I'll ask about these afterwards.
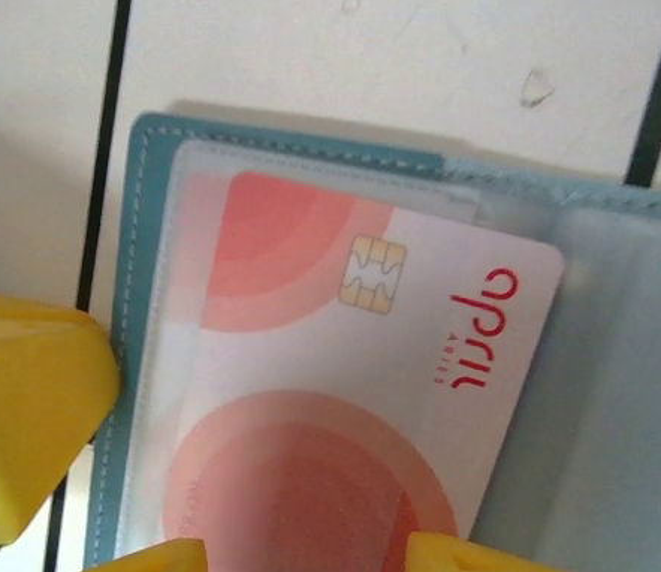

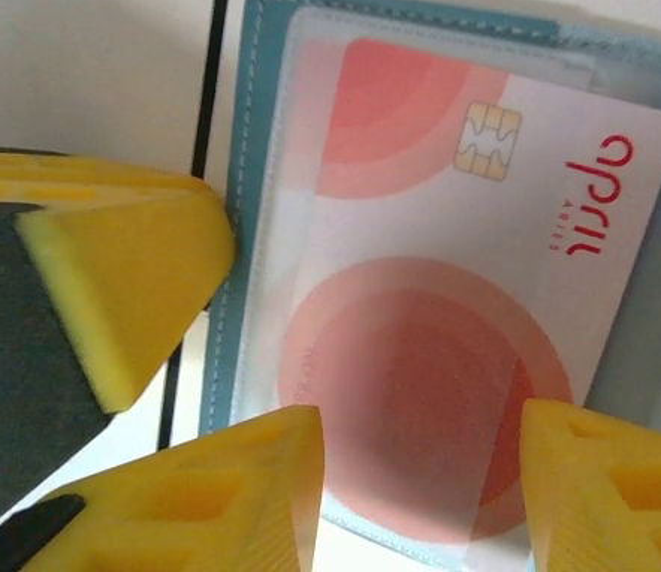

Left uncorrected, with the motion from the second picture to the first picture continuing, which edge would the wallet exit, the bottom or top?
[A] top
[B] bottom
B
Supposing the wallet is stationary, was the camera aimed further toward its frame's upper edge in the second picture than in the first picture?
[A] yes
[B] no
B
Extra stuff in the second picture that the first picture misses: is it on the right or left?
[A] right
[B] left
B
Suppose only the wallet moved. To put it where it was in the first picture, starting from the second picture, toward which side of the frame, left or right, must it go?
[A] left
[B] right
A
